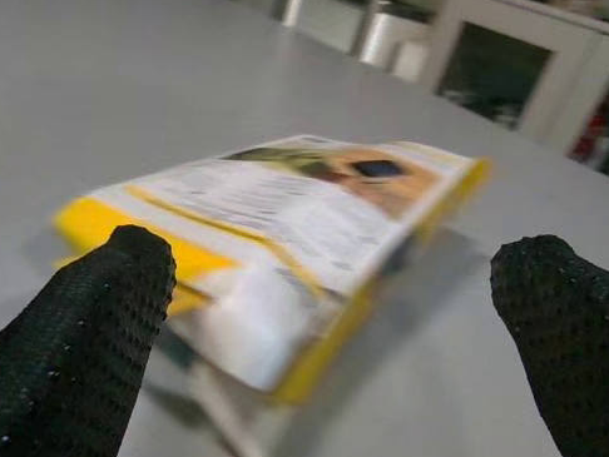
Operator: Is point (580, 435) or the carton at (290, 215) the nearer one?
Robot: Point (580, 435).
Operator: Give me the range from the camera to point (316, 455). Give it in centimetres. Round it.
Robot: 15 centimetres.
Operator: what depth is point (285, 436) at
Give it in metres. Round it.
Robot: 0.15 metres.
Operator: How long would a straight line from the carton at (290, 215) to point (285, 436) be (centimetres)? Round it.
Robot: 7 centimetres.
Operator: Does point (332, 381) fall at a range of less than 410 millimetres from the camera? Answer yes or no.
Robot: Yes.
